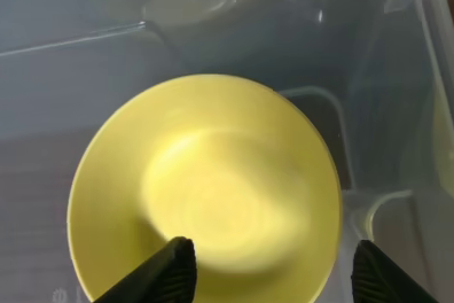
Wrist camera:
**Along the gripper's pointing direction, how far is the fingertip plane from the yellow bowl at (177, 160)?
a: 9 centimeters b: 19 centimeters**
a

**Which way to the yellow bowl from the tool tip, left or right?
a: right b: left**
b

